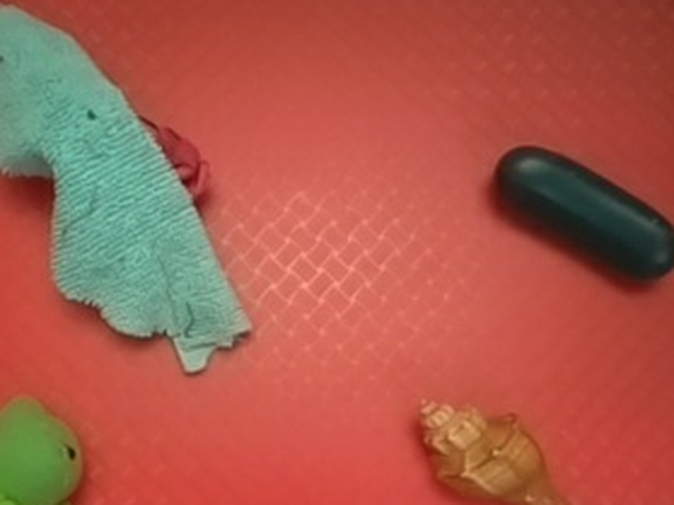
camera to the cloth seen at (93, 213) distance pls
Roughly 26.0 cm.

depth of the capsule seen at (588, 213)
Roughly 29.2 cm.

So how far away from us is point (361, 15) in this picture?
Roughly 32.6 cm.

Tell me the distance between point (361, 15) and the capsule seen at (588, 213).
Roughly 11.7 cm.

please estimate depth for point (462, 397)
Roughly 29.3 cm.

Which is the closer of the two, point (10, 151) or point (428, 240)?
Point (10, 151).

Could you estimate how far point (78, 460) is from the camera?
Roughly 26.7 cm.

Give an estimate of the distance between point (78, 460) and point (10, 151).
Roughly 10.6 cm.

